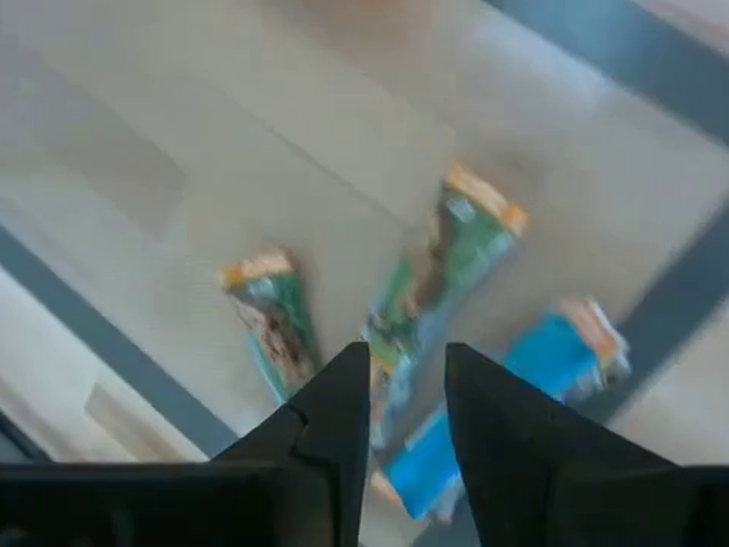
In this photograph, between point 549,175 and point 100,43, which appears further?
point 100,43

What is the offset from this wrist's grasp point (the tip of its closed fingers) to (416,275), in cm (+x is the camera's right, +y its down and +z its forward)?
(1.2, -1.8, 9.7)

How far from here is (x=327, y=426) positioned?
2.67 inches

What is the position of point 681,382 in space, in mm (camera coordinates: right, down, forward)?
(128, 44, 198)

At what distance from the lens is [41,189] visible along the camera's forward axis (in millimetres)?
297

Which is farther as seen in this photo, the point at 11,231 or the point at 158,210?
the point at 11,231

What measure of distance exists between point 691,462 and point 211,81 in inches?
10.92

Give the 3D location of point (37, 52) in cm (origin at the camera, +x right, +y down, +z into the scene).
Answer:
(-19.0, -12.9, 28.2)

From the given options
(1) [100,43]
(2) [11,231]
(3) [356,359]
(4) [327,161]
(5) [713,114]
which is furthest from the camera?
(2) [11,231]

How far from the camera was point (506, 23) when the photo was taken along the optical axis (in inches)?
7.75

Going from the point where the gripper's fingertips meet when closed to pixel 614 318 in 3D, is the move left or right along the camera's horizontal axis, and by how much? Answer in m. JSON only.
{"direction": "right", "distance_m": 0.093}

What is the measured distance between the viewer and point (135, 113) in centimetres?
26.5

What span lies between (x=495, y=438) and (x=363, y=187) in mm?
166

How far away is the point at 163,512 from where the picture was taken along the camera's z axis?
0.036 metres

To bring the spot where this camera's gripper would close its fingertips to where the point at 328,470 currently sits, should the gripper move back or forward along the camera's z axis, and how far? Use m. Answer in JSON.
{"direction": "back", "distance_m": 0.052}

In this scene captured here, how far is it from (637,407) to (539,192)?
9.9 centimetres

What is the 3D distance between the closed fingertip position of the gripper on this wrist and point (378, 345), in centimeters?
10.4

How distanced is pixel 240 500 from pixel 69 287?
0.318m

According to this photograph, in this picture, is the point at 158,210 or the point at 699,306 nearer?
the point at 699,306

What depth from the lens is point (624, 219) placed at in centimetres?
19.5

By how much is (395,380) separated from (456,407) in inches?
4.79

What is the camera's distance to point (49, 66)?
0.920 ft

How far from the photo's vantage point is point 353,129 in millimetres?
226

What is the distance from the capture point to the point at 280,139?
23.8 cm

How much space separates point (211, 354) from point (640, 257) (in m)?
0.214

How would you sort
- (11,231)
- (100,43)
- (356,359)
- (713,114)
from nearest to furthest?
(356,359) → (713,114) → (100,43) → (11,231)

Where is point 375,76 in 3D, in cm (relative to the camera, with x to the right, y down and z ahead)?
(0.5, -8.7, 21.8)
